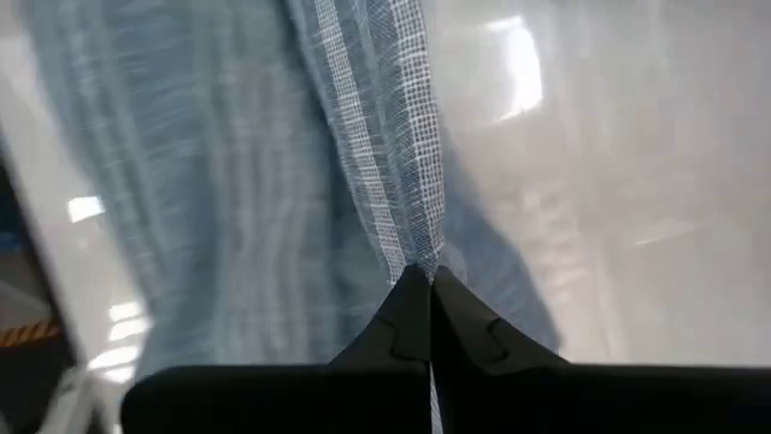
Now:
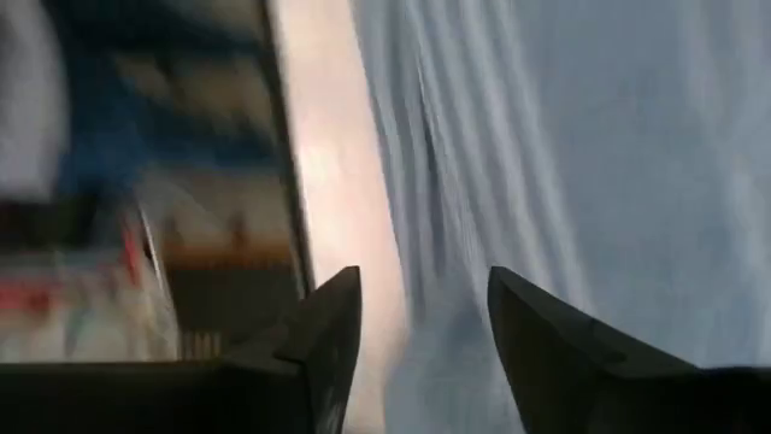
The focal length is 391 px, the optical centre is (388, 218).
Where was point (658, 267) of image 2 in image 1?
[318, 256]
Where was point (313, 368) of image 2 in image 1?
on the gripper
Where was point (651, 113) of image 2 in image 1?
[285, 149]
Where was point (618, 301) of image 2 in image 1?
[302, 287]
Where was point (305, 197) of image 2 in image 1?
[47, 250]
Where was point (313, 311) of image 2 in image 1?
on the gripper
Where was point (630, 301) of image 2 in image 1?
[309, 285]
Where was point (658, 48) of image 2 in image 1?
[277, 105]
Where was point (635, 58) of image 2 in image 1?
[266, 112]
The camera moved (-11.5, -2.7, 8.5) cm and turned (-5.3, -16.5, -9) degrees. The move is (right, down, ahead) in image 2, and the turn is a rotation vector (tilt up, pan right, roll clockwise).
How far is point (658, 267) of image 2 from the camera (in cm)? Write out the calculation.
Same point in image 1: (318, 256)
Lens distortion: small
With the camera's turn undone = (318, 256) rotated by (5.3, 16.5, 9) degrees = (429, 217)
Disparity in x = 429 - 658 = -229 px
Pixels from centre = 429 - 388 = 41 px
Depth = (focal length * move right - pixels from centre * move ahead) / disparity = (391 * (-11.5) - 41 * 8.5) / (-229) = (-4496.5 - 348.5) / (-229) = -4845 / (-229) = 21.2 cm
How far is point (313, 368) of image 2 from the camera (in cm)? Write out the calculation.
Same point in image 1: it moves with the camera, so can't triangulate
Depth ~ 6.1 cm
